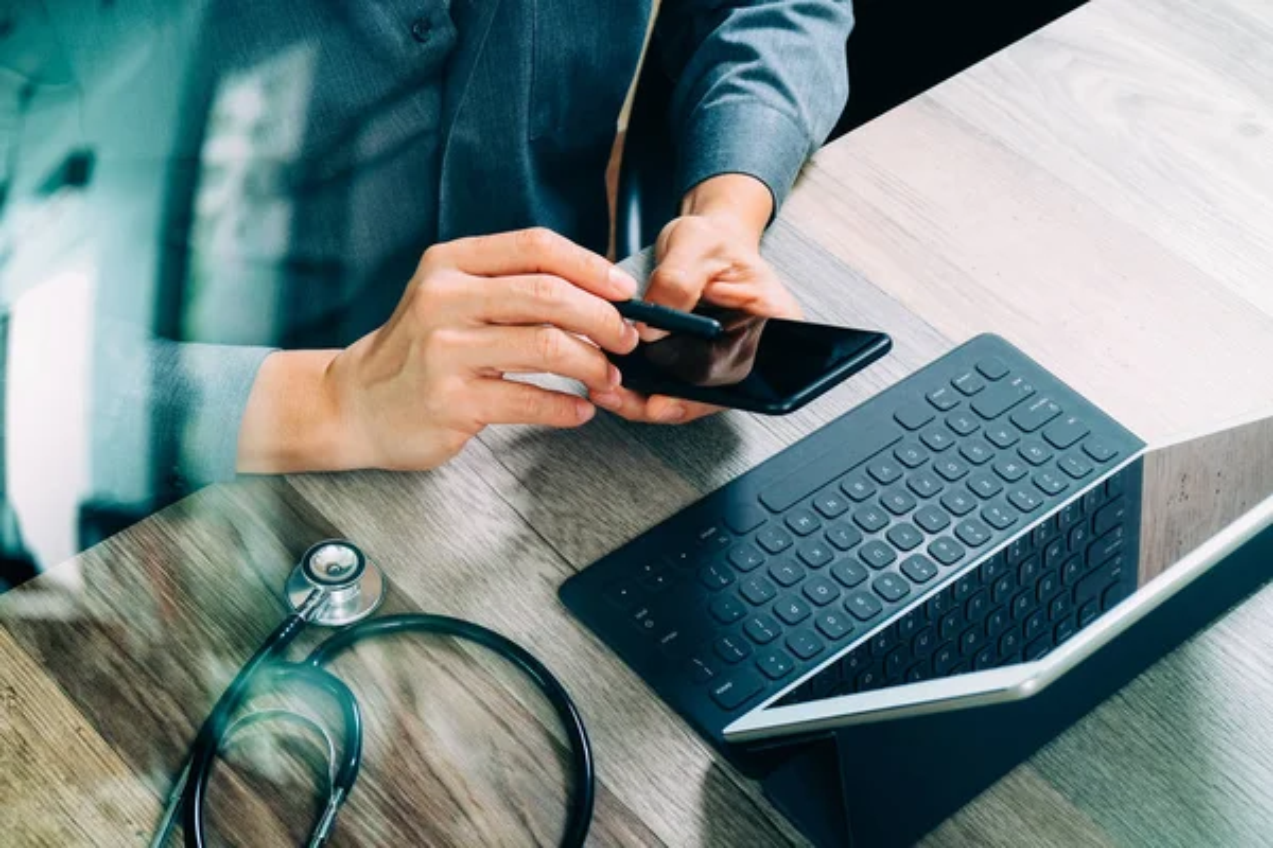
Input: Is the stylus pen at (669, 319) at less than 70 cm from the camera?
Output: no
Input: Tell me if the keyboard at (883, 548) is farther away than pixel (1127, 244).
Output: no
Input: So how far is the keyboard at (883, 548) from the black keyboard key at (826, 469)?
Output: 6.1 cm
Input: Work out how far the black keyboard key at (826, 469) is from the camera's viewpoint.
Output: Maybe 109.6 cm.
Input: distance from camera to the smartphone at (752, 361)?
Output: Approximately 106.4 cm.
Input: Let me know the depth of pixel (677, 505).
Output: That's 109.0 cm.
